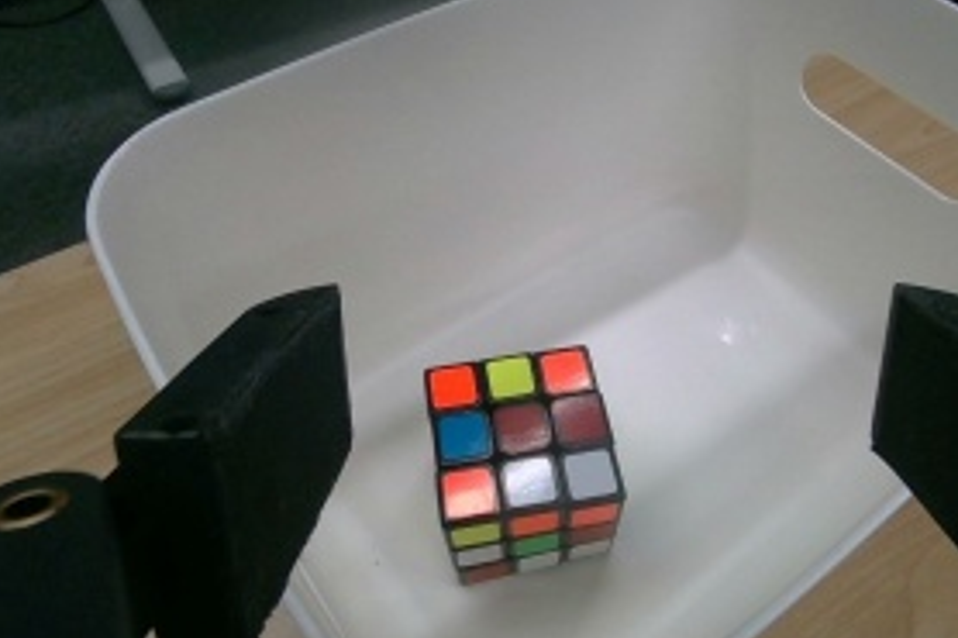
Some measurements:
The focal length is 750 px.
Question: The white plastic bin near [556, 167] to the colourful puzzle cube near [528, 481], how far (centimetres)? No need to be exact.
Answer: 14 centimetres

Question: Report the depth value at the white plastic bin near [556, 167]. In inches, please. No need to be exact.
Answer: 12 inches

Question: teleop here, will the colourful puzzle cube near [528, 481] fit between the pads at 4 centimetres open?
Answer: No

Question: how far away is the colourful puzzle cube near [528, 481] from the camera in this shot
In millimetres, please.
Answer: 227 millimetres

